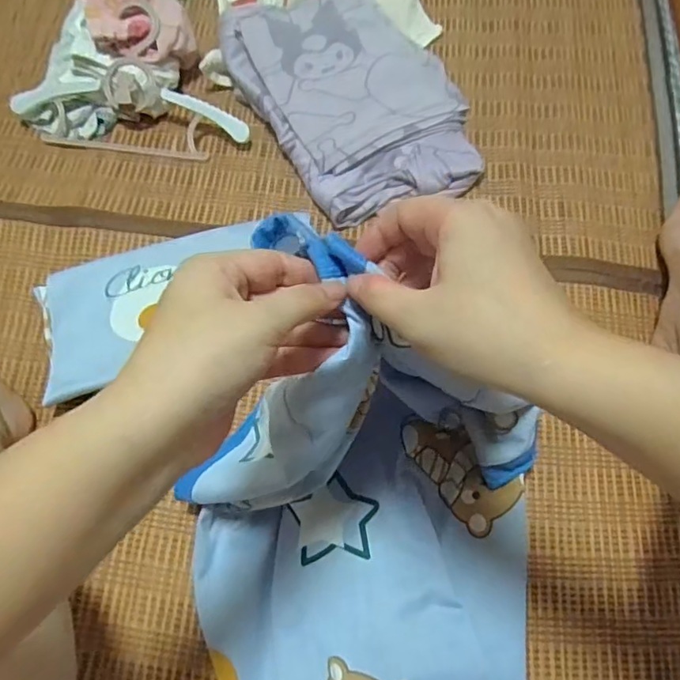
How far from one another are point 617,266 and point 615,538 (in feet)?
0.879

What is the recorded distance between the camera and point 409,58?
664 millimetres

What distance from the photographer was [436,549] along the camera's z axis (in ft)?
1.415

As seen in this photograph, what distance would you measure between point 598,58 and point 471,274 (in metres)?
0.608

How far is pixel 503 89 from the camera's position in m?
0.663

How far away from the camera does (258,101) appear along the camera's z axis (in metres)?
0.638

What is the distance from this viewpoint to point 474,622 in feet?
1.327

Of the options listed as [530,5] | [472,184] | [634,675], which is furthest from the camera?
[530,5]

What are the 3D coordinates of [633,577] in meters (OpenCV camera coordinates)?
(0.237, 0.191, 0.431)

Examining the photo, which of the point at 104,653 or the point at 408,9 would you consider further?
the point at 408,9

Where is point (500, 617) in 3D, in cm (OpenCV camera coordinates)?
(12.1, 21.0, 40.7)

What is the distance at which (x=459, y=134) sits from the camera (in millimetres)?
625

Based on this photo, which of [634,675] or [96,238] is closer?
[634,675]

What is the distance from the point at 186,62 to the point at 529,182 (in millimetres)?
406

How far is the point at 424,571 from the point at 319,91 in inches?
19.36

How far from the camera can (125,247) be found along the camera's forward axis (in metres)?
0.587

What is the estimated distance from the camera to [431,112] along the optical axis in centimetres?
61.6

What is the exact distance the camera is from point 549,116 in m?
0.643

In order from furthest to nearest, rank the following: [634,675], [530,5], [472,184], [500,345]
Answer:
[530,5] > [472,184] > [634,675] > [500,345]

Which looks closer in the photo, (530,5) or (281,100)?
(281,100)

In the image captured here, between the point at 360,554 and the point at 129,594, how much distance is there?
187 mm

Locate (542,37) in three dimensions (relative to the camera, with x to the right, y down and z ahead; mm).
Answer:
(246, -363, 696)
